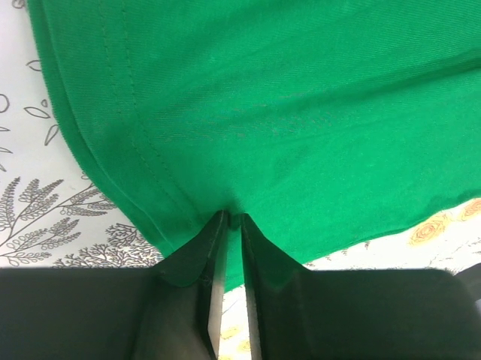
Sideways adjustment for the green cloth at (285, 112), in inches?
Right: 0.9 inches.

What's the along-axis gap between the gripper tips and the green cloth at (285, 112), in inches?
0.7 inches.

